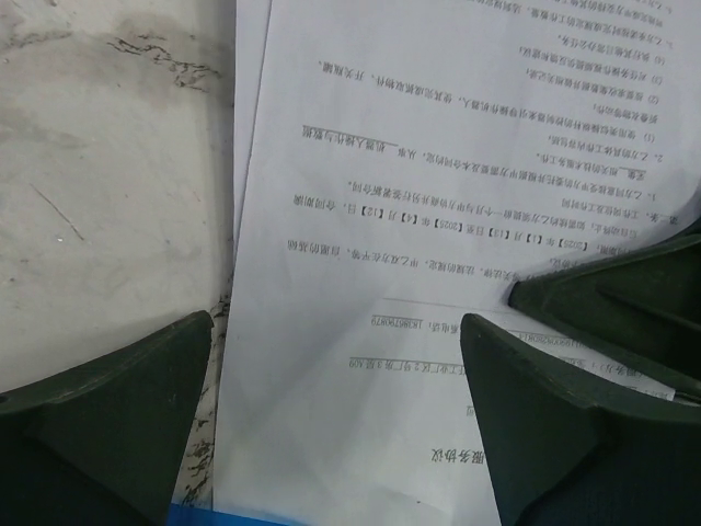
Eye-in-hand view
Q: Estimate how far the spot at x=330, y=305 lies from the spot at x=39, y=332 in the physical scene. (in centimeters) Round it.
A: approximately 9 cm
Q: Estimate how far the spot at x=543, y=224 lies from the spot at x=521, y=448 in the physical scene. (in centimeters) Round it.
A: approximately 12 cm
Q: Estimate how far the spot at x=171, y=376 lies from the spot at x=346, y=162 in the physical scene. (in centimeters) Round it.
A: approximately 10 cm
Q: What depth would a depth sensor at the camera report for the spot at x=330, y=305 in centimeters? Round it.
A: approximately 17 cm
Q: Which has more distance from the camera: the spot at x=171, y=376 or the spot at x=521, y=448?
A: the spot at x=171, y=376
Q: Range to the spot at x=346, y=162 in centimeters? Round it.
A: approximately 17 cm
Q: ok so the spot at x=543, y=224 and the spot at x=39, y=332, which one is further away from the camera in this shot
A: the spot at x=543, y=224
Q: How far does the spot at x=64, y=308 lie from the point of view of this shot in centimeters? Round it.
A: approximately 12 cm
